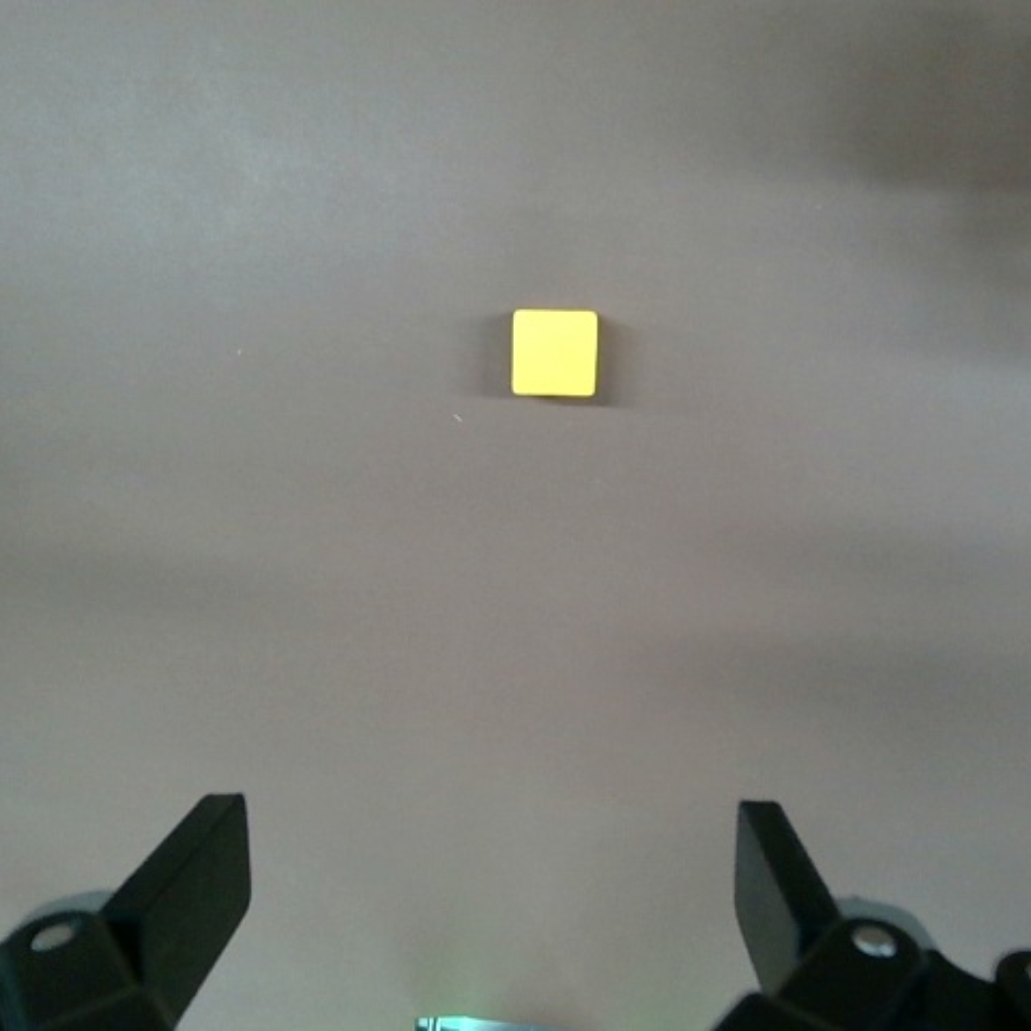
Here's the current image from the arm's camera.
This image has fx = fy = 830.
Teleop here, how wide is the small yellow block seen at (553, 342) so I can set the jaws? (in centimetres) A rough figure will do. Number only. 5
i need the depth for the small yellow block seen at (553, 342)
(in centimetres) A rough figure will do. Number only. 49
